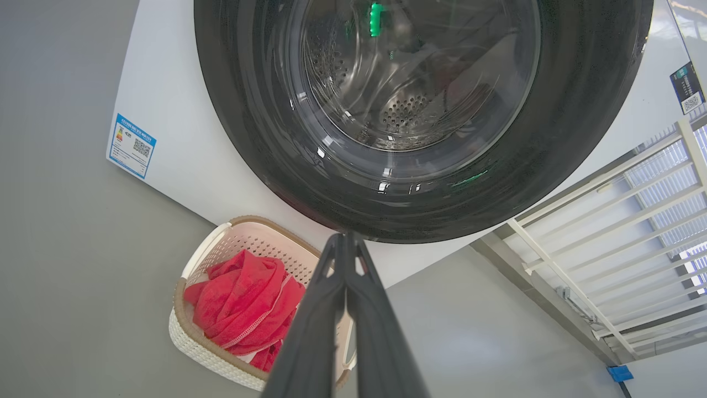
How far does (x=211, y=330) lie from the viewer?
1.116 feet

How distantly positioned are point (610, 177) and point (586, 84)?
1.266 m

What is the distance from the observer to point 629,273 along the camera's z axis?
1.392 m

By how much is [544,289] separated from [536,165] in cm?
152.7

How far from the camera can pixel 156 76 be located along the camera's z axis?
1.144ft

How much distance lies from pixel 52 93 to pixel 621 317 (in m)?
2.665

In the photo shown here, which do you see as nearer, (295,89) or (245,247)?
(295,89)

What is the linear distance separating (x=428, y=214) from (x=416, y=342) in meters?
0.510

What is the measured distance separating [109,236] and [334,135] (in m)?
0.389

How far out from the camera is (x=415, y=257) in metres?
0.503

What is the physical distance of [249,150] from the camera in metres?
0.362

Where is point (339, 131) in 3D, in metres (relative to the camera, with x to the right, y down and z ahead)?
(-0.018, -0.090, 0.402)

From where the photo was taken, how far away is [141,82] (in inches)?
14.04

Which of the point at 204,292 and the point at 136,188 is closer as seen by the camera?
the point at 204,292

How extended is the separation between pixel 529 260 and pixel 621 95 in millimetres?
1440

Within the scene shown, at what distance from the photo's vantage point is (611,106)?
0.273 metres

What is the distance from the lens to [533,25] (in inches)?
10.52

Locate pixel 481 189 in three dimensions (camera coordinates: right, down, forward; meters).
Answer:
(0.170, -0.004, 0.355)

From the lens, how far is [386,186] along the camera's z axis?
15.67 inches

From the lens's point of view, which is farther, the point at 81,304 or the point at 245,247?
the point at 245,247

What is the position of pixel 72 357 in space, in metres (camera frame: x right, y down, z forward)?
(-0.341, 0.201, 0.307)
